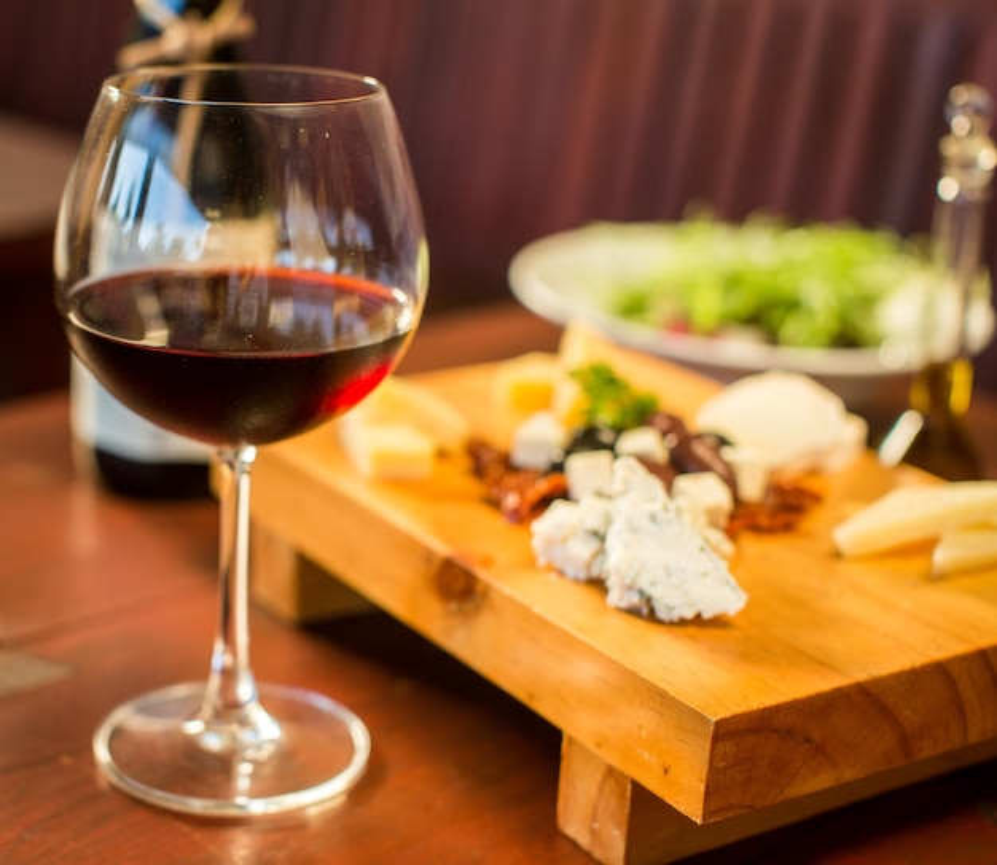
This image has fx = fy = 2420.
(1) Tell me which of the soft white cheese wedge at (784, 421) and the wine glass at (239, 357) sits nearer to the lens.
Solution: The wine glass
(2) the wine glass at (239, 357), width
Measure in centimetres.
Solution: Roughly 10.0 cm
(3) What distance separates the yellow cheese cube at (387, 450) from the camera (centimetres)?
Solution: Roughly 84.1 cm
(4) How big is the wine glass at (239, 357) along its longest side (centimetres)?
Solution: Roughly 22.8 cm
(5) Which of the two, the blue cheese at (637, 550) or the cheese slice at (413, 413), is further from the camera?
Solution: The cheese slice
